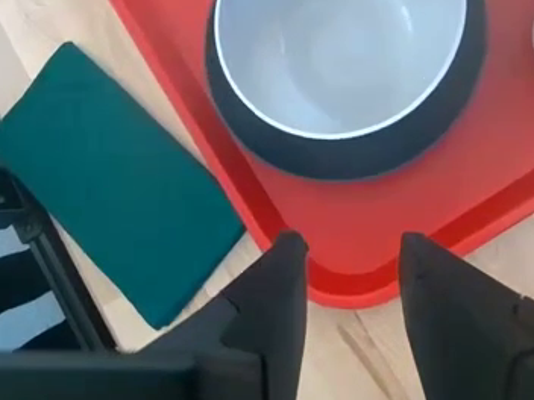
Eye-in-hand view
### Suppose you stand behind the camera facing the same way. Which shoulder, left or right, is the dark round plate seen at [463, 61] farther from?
Left.

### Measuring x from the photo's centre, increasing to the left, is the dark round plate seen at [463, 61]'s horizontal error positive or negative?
Negative.

